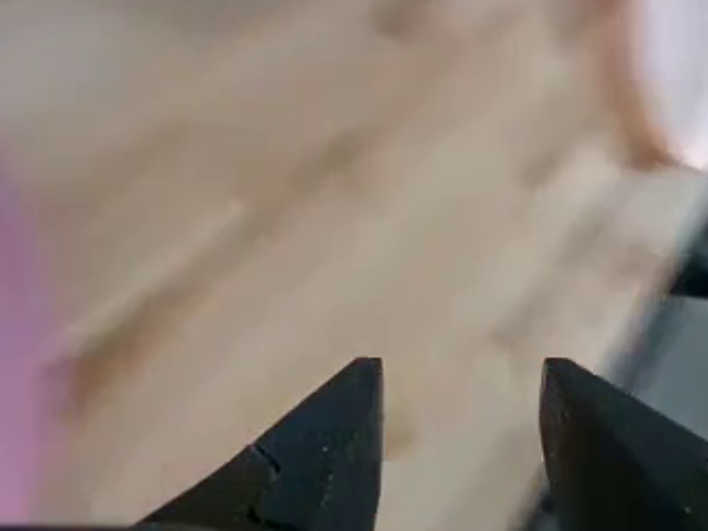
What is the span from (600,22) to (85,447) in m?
0.340

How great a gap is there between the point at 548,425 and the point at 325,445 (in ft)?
0.124

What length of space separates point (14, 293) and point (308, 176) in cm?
10.5

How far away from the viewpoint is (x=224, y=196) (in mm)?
233

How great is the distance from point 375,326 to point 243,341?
63 millimetres

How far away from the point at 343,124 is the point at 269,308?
74 millimetres

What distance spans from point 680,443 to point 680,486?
0.010m

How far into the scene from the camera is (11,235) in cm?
19.0

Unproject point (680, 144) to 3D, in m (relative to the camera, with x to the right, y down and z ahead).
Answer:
(0.219, -0.081, 0.454)

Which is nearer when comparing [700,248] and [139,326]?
[139,326]

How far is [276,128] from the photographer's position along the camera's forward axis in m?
0.245

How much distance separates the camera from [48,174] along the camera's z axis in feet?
0.639

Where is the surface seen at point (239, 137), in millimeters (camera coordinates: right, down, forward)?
(-37, -42, 235)

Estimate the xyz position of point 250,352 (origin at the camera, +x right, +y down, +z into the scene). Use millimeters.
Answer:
(-35, 30, 244)

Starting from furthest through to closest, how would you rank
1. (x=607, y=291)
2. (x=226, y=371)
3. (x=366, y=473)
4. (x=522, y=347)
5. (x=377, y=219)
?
(x=607, y=291)
(x=522, y=347)
(x=377, y=219)
(x=226, y=371)
(x=366, y=473)

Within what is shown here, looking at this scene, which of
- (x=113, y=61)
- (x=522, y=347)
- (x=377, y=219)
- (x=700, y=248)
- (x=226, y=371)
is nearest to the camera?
(x=113, y=61)

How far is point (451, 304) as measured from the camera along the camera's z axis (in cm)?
31.6

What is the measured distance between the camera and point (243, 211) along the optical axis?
0.782 feet

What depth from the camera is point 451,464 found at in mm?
325

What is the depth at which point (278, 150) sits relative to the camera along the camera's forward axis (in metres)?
0.246

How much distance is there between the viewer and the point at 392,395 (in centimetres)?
29.5

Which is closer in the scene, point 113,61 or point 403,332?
point 113,61

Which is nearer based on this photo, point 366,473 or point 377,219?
point 366,473
